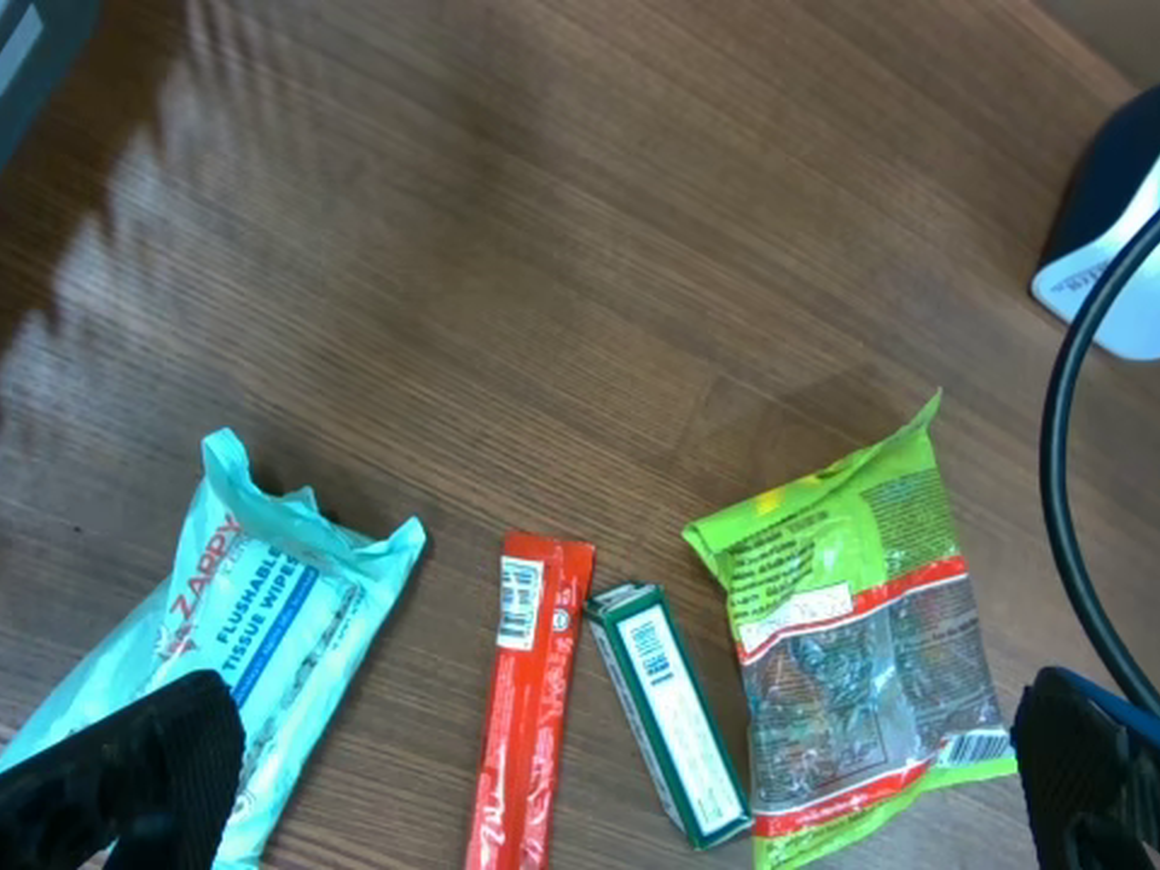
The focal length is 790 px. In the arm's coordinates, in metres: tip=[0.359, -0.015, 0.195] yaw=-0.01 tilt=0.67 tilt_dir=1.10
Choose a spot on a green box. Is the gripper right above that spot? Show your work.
Green box: at (639, 641)
Where the gripper would land: (443, 596)
Error right in the image ≈ 0.065 m
Error up in the image ≈ -0.014 m
Image right, in the arm's axes = (cos(yaw), sin(yaw)) = (cos(-0.01), sin(-0.01)) = (1.000, -0.010)
Image up, in the arm's axes = (-sin(yaw), cos(yaw)) = (0.010, 1.000)
Move = error right × image right + error up × image up = 0.065 × (1.000, -0.010) + (-0.014) × (0.010, 1.000) = (0.065, -0.015) m
Target = tip + move = (0.359, -0.015) + (0.065, -0.015) = (0.424, -0.030) m
Length of the move = √(0.065² + (-0.015)²) = 0.067 m
Lined up (within 0.02 m)? 0.067 ≥ 0.02, so no
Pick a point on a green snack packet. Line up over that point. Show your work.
Green snack packet: at (832, 557)
Where the gripper would land: (443, 596)
Error right in the image ≈ 0.143 m
Error up in the image ≈ 0.015 m
Image right, in the arm's axes = (cos(yaw), sin(yaw)) = (cos(-0.01), sin(-0.01)) = (1.000, -0.010)
Image up, in the arm's axes = (-sin(yaw), cos(yaw)) = (0.010, 1.000)
Move = error right × image right + error up × image up = 0.143 × (1.000, -0.010) + 0.015 × (0.010, 1.000) = (0.143, 0.014) m
Target = tip + move = (0.359, -0.015) + (0.143, 0.014) = (0.502, -0.001) m
Length of the move = √(0.143² + 0.014²) = 0.144 m
Lined up already (within 0.02 m)? 0.144 ≥ 0.02, so no
